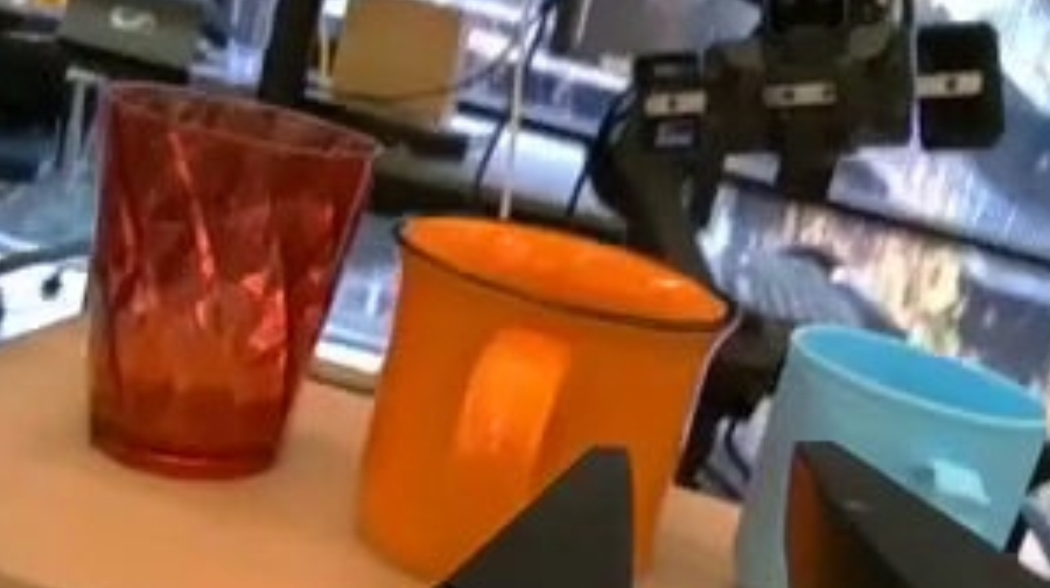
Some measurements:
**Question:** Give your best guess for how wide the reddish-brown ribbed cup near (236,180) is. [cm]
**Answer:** 7.6

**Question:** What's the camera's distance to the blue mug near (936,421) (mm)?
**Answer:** 327

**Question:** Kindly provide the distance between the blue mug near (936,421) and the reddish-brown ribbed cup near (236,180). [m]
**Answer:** 0.221

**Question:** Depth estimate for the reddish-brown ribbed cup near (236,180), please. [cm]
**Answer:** 34.5

